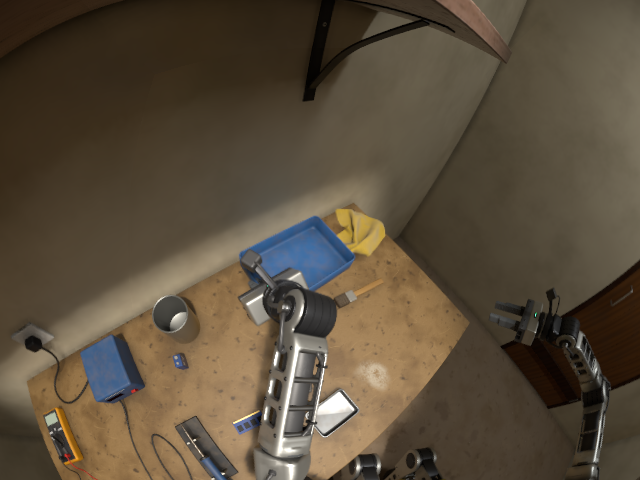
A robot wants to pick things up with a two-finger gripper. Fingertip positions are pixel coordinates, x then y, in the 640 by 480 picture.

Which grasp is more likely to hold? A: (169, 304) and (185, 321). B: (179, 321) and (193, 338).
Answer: B

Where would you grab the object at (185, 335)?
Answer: [[176, 343], [196, 311]]

